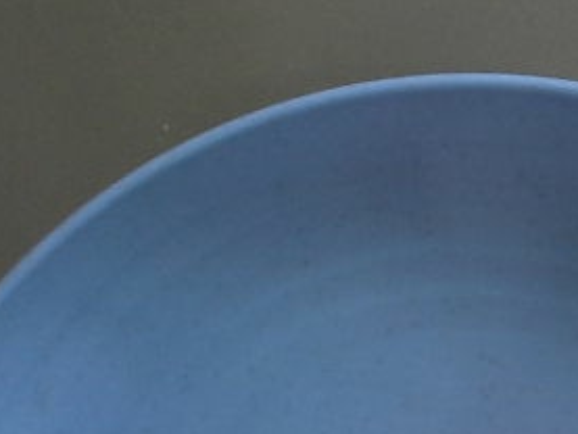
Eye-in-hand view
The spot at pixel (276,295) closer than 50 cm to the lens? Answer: Yes
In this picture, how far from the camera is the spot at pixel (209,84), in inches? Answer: 8.5 in
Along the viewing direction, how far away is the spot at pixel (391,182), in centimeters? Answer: 18.7 cm
